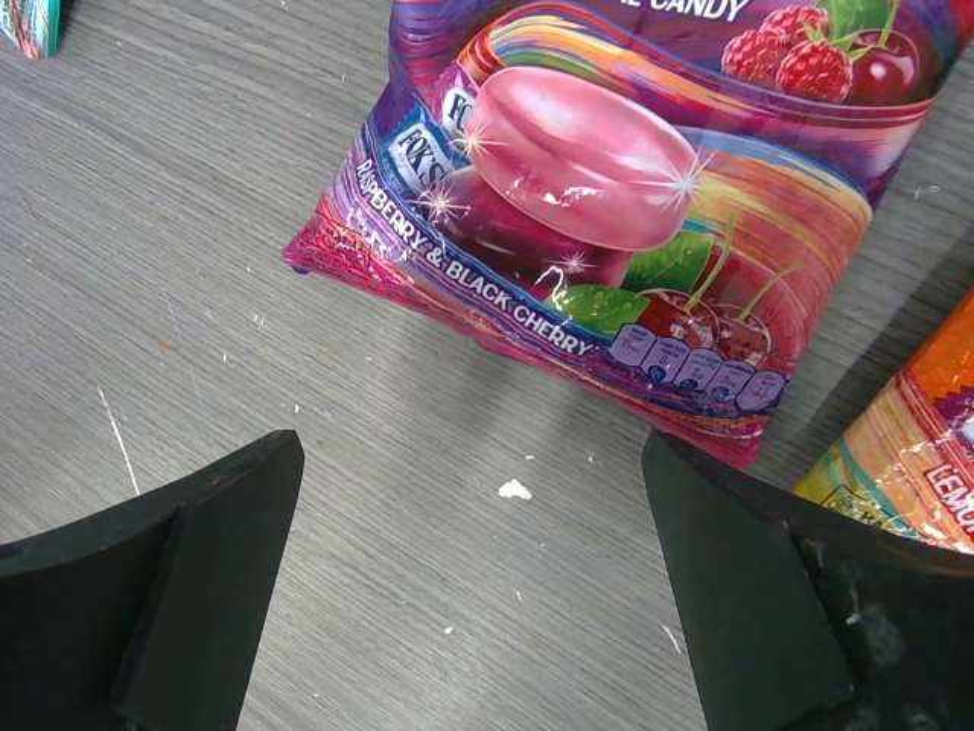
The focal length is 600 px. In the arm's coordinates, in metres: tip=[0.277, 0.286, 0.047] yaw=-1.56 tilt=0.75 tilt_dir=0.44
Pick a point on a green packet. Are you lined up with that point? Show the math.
Green packet: at (32, 38)
Going straight down, the gripper lands at: (513, 409)
Offset right in the picture ~ -0.170 m
Offset up in the picture ~ 0.119 m
Picture right, in the arm's axes = (cos(yaw), sin(yaw)) = (cos(-1.56), sin(-1.56)) = (0.011, -1.000)
Picture up, in the arm's axes = (-sin(yaw), cos(yaw)) = (1.000, 0.011)
Move = offset right * picture right + offset up * picture up = -0.170 * (0.011, -1.000) + 0.119 * (1.000, 0.011) = (0.117, 0.171) m
New position = tip + move = (0.277, 0.286) + (0.117, 0.171) = (0.394, 0.457) m
Length of the move = sqrt(0.117**2 + 0.171**2) = 0.207 m
Lined up (within 0.02 m)? 0.207 >= 0.02, so no
